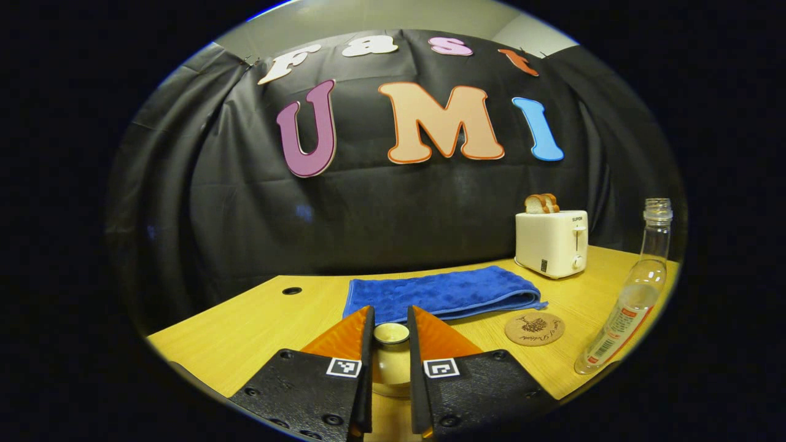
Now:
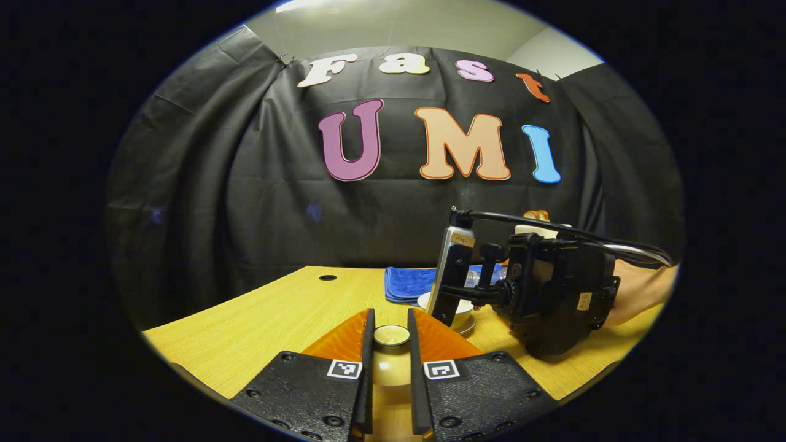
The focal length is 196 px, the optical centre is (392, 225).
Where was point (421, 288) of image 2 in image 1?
[387, 310]
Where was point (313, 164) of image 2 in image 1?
[273, 163]
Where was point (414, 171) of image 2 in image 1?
[382, 157]
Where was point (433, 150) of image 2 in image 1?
[403, 129]
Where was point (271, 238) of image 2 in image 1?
[237, 248]
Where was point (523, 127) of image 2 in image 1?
[513, 100]
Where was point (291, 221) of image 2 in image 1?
[256, 228]
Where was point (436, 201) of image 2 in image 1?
[412, 190]
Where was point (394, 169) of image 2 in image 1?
[358, 157]
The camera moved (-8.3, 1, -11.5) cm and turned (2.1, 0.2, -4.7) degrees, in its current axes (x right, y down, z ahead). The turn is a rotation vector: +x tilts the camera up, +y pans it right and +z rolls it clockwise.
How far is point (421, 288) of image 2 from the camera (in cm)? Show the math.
In image 1: (387, 310)
Lens distortion: too large to triangulate
Depth by eye ≈ 39.4 cm
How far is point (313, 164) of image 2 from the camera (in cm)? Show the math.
In image 1: (273, 163)
Lens distortion: too large to triangulate
Depth by eye ≈ 65.4 cm
